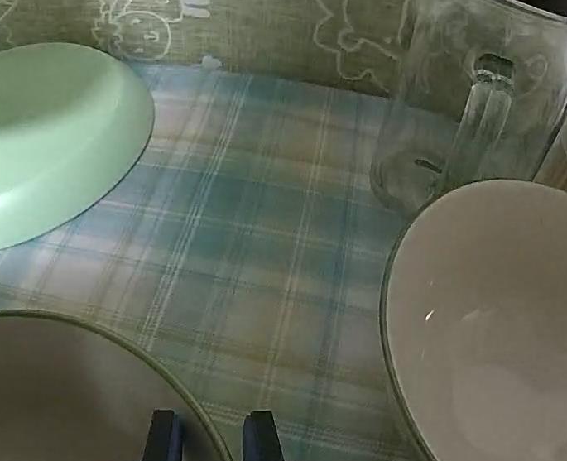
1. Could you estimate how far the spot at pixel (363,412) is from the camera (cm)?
about 18.7 centimeters
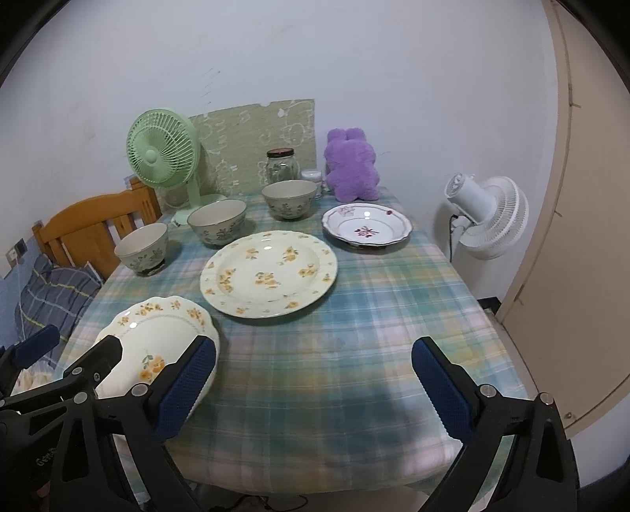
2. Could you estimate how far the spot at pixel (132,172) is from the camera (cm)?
about 62.4 centimeters
